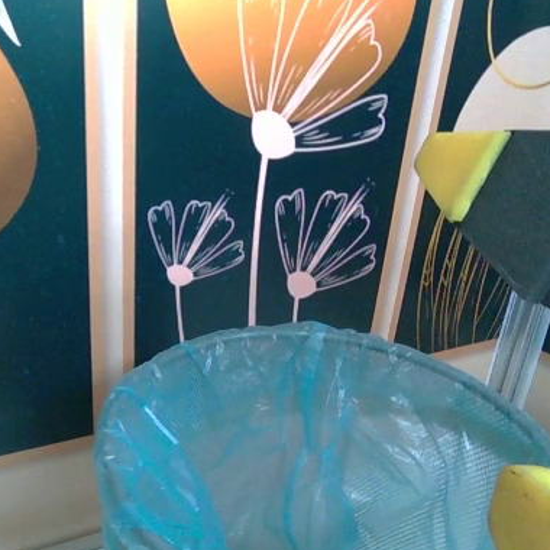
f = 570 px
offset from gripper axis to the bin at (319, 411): right: 3.5 in, down: 8.5 in
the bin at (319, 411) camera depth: 17.6 in
